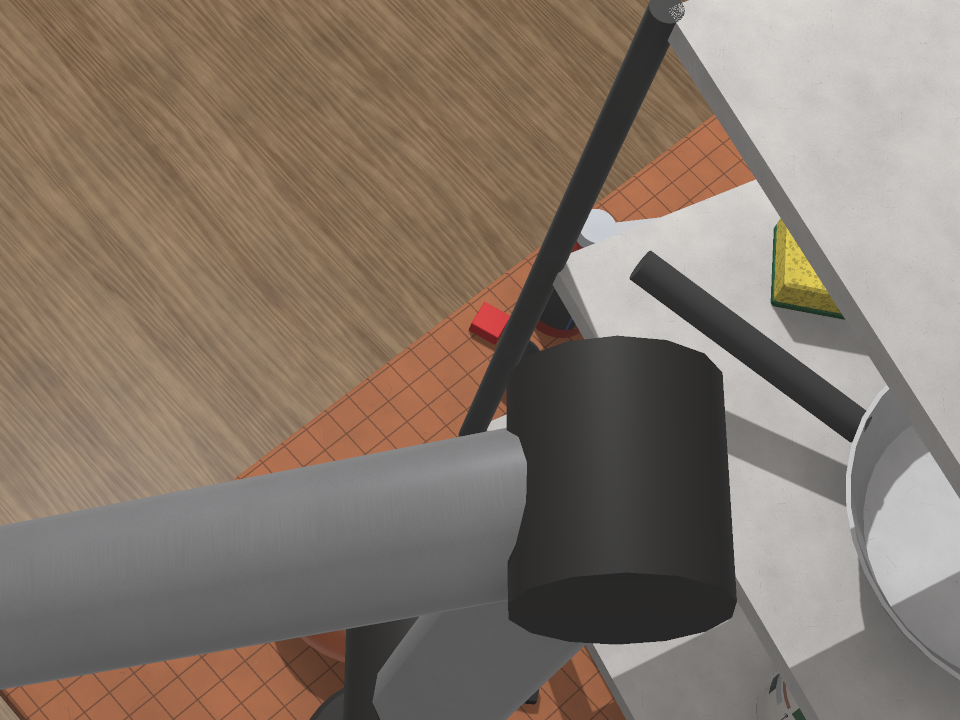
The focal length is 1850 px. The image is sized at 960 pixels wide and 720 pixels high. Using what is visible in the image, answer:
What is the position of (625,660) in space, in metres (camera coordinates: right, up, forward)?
(0.109, -0.225, 1.385)

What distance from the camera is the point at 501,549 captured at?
80.4 centimetres

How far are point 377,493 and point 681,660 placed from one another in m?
0.63

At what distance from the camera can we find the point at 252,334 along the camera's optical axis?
2.39 m

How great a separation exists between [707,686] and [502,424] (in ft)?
0.83

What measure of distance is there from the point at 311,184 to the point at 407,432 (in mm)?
1108

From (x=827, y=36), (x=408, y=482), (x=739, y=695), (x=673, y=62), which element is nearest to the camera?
(x=408, y=482)

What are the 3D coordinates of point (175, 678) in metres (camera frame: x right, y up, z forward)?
(-0.219, -0.229, 1.334)

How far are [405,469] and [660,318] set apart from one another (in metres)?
0.41

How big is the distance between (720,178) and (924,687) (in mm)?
606

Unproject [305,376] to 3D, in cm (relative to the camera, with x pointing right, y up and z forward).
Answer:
(-22.4, -2.1, 238.1)

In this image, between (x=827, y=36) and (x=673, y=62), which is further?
(x=673, y=62)

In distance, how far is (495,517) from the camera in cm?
80.2

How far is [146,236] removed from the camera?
2.42 m

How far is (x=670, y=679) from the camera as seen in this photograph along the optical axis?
1.39m

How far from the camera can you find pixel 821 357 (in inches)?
47.49

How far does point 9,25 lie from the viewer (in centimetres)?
252.4

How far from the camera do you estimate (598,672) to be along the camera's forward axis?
1394 mm

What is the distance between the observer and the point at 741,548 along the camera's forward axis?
44.77 inches

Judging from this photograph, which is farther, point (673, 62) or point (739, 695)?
point (673, 62)

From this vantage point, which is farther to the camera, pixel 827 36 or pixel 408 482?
pixel 827 36

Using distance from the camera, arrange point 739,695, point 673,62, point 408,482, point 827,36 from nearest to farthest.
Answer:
point 408,482, point 827,36, point 739,695, point 673,62

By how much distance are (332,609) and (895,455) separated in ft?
1.60
